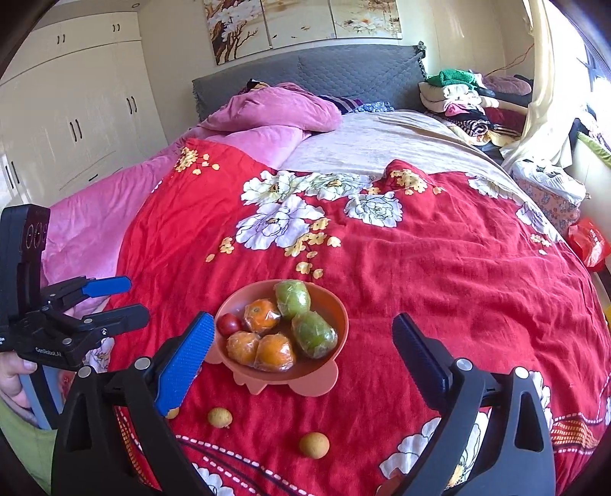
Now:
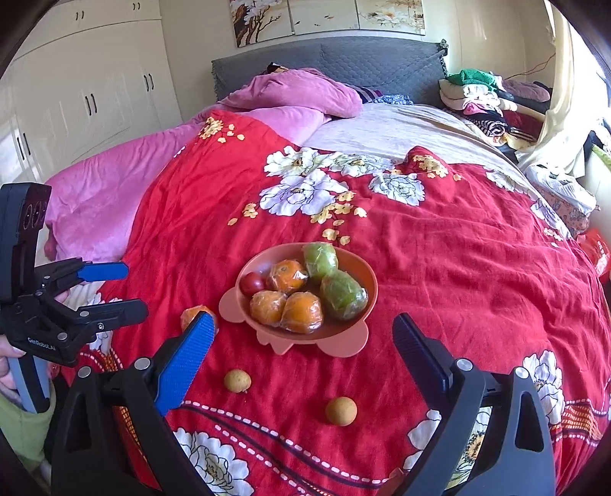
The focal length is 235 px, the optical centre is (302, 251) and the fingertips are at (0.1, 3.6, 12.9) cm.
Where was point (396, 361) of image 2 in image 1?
[365, 398]
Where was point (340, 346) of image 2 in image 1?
[311, 386]
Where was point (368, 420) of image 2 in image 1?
[341, 453]
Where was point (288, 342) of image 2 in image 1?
[263, 382]
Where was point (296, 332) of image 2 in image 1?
[270, 371]
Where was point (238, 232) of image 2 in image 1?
[215, 269]
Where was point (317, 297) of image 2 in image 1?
[287, 338]
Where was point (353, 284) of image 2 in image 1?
[322, 325]
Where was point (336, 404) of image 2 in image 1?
[308, 440]
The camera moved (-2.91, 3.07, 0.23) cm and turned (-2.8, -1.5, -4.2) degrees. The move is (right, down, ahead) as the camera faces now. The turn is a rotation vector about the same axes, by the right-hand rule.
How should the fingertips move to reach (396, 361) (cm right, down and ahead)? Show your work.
In image 1: (365, 398)
Lens distortion: too large to triangulate
Estimated depth: about 17.5 cm
Right of the camera: about 8.1 cm
Down from the camera: about 9.5 cm
Offset = (right, down, depth) - fingertips = (8.1, 9.5, 17.5) - (0.1, 3.6, 12.9) = (8.0, 5.9, 4.6) cm
Between the fingers? no
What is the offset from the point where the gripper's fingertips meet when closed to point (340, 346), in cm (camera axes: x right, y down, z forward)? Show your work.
In image 1: (311, 386)
Lens distortion: too large to triangulate
Estimated depth: about 19.0 cm
Right of the camera: about 3.3 cm
Down from the camera: about 8.3 cm
Offset = (right, down, depth) - fingertips = (3.3, 8.3, 19.0) - (0.1, 3.6, 12.9) = (3.2, 4.7, 6.1) cm
Between the fingers? no
